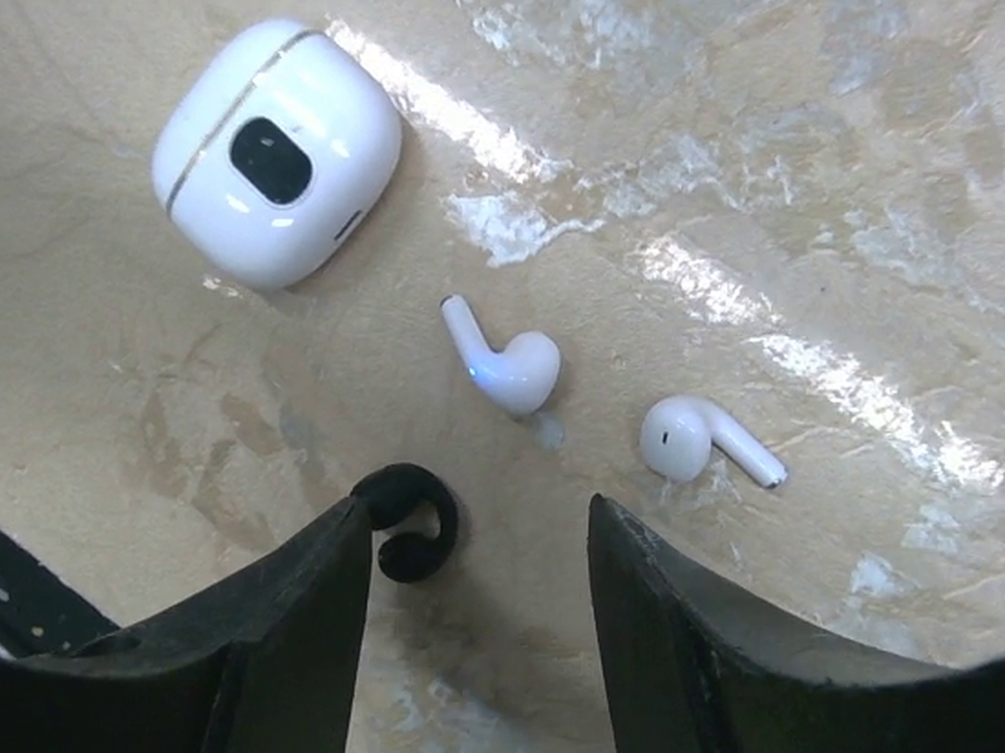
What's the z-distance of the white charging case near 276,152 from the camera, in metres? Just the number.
0.15
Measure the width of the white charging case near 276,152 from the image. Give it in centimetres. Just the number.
4
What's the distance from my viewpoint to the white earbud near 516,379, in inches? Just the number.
6
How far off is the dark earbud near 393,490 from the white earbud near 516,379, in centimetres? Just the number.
4
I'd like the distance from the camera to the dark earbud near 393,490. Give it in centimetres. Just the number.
16
